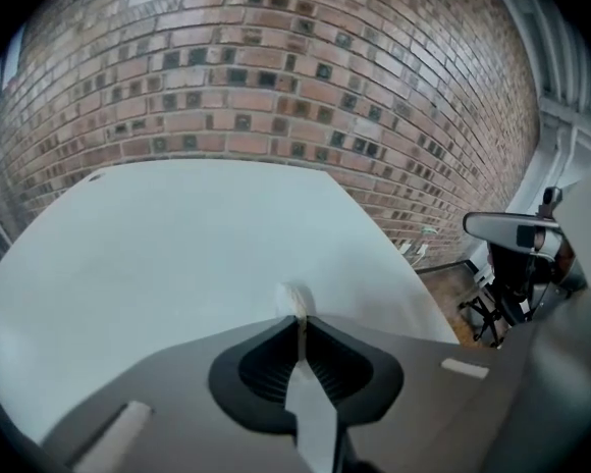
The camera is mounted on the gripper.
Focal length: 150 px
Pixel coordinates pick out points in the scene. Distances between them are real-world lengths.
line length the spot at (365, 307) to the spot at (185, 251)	19.6 cm.
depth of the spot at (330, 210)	27.4 cm.
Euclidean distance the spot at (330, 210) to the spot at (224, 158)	36.2 cm.
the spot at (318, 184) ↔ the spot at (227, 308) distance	34.1 cm.
